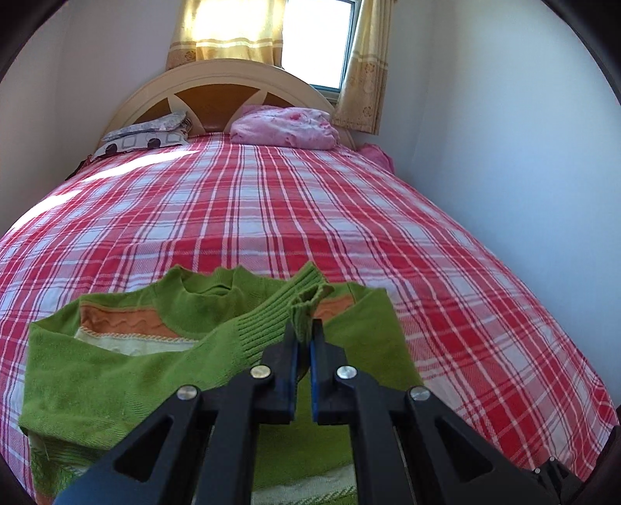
Question: Which is nearer to the camera, would you say: the headboard at pixel 217,85 or point 333,388?
A) point 333,388
B) the headboard at pixel 217,85
Answer: A

Question: camera to the collar at pixel 205,287 distance pls
A) 10.4 inches
B) 16.8 inches
C) 27.0 inches
D) 43.5 inches
Answer: A

Question: How far is it from the headboard at pixel 217,85 over to the patterned pillow at pixel 147,136?
A) 21.7 inches
B) 13.3 inches
Answer: A

Question: how far away is the patterned pillow at pixel 147,136 from the camera in this shot
A) 37.2 inches
B) 71.0 inches
Answer: A

Question: From where the camera stands, is point 348,374 or point 419,255 closer?
A) point 419,255
B) point 348,374
Answer: B

Question: Can you tell how far point 484,262 is from the camera?
A) 27.8 inches
B) 17.1 inches
Answer: B

